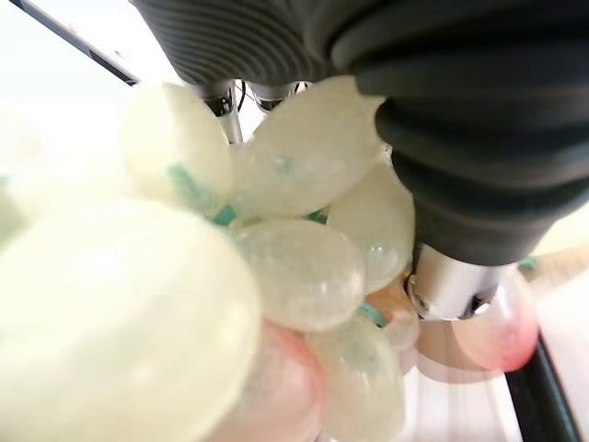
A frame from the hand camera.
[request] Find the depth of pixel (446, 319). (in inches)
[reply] ~3 inches
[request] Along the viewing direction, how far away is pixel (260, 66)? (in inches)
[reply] ~4 inches
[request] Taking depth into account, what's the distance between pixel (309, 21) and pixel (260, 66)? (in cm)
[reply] ~4 centimetres
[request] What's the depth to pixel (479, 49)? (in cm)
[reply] ~4 centimetres
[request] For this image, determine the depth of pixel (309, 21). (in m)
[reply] ~0.06 metres
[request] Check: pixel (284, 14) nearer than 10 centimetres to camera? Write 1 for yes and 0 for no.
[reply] 1
